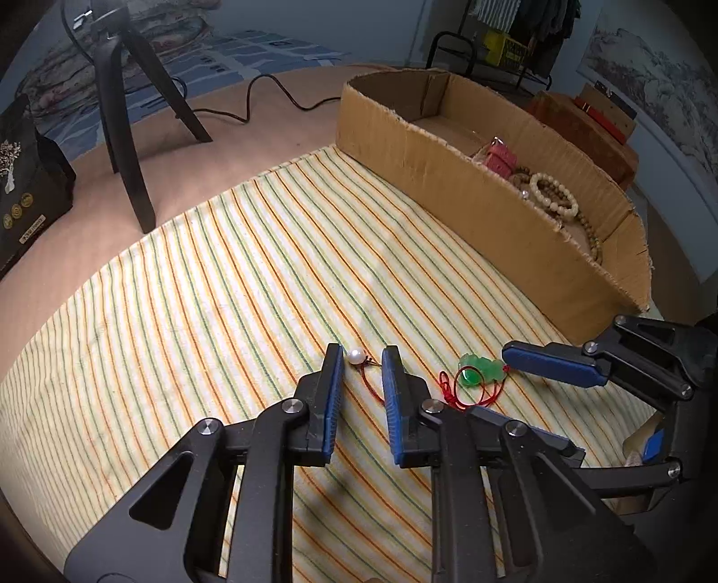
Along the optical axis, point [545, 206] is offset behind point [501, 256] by 42 millimetres.
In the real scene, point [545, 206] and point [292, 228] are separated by 212 millimetres, point to point.
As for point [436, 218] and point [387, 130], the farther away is point [436, 218].
